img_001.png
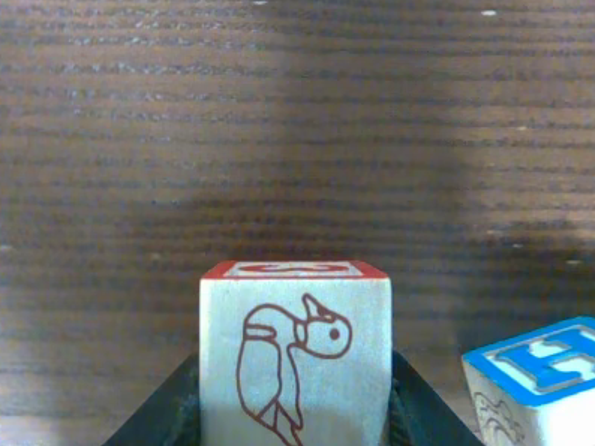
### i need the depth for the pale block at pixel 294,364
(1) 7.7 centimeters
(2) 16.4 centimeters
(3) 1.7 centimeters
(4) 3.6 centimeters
1

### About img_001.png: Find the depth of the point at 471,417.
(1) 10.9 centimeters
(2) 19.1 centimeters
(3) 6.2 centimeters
1

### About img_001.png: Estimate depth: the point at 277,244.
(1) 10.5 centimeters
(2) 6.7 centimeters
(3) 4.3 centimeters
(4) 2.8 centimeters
1

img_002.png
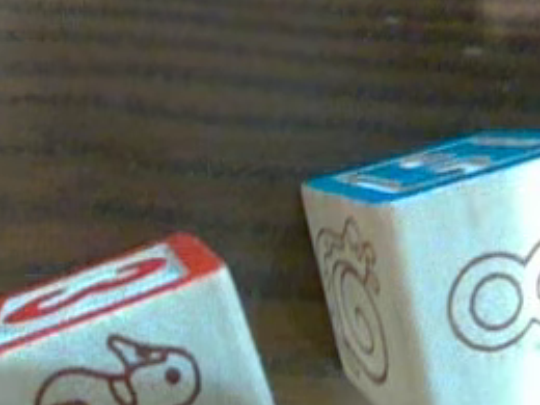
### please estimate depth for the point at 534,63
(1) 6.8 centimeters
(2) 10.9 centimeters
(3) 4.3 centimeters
2

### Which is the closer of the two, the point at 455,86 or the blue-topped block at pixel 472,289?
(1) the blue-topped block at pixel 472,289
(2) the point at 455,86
1

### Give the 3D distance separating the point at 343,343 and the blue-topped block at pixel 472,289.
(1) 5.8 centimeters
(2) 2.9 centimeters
2

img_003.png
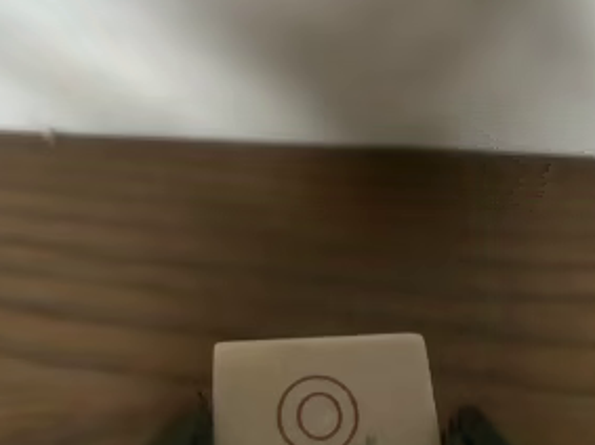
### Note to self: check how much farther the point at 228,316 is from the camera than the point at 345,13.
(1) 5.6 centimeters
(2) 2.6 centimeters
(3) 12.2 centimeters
2

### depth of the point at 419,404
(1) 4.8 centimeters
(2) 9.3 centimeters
2

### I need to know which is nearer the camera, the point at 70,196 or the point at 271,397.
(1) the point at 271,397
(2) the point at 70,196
1

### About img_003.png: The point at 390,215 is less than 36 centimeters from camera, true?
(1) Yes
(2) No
1

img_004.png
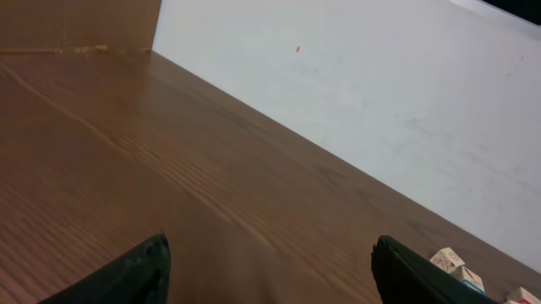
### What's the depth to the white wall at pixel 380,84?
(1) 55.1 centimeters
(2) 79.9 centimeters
1

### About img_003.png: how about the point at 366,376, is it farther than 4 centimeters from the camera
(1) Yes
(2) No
1

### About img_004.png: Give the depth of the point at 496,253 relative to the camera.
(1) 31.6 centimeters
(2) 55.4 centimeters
2

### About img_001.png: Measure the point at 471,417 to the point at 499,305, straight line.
2.5 centimeters.

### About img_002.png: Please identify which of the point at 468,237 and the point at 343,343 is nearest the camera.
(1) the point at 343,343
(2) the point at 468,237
2

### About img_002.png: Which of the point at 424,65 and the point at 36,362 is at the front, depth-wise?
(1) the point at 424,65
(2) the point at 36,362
2

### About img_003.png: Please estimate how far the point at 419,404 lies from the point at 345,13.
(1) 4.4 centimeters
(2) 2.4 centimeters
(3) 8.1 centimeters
3

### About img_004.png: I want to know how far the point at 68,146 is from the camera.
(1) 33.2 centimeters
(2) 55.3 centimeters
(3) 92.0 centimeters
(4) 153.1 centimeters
1

